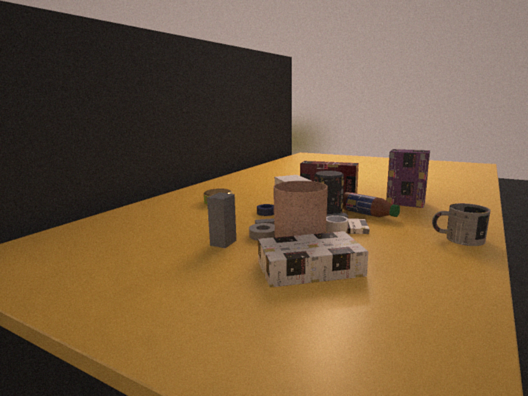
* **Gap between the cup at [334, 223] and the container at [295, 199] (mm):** 26
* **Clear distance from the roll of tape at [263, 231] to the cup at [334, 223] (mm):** 105
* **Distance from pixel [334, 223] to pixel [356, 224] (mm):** 84
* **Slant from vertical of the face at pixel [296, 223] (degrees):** 1
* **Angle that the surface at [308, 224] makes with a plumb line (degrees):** 1
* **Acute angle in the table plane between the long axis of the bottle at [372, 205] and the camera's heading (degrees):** 45
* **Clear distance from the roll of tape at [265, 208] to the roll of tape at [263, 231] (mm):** 111
